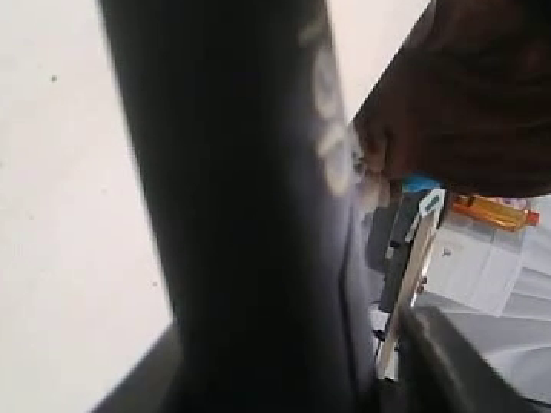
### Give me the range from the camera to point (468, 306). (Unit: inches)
about 78.3 in

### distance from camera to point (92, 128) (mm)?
about 178 mm

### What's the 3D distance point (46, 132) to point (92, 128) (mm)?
about 18 mm

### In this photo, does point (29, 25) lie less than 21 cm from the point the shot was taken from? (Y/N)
Y

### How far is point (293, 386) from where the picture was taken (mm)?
about 75 mm

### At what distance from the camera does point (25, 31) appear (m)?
about 0.143 m

